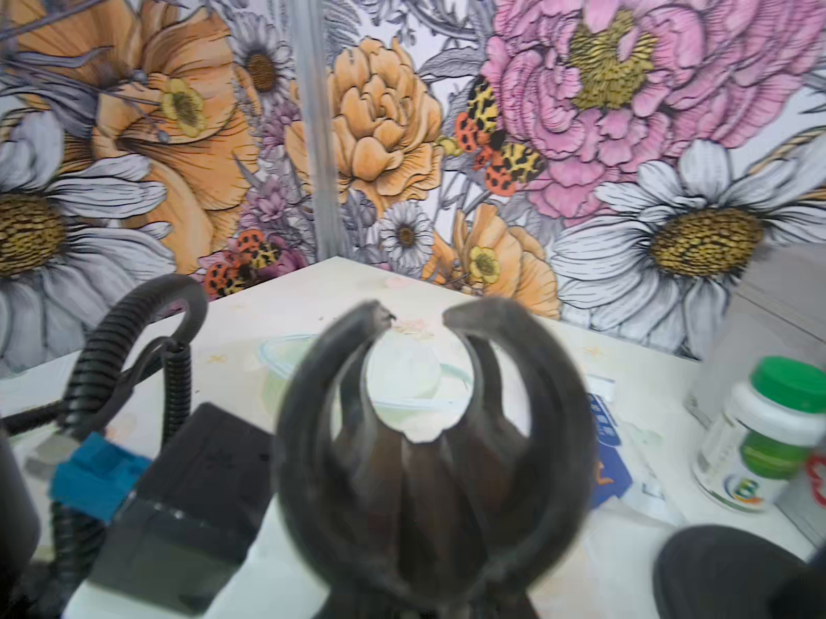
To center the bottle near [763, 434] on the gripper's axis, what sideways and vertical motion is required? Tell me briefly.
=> It's 221 millimeters to the right and 74 millimeters down.
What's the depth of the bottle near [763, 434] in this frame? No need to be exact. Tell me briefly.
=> 228 millimeters from the camera.
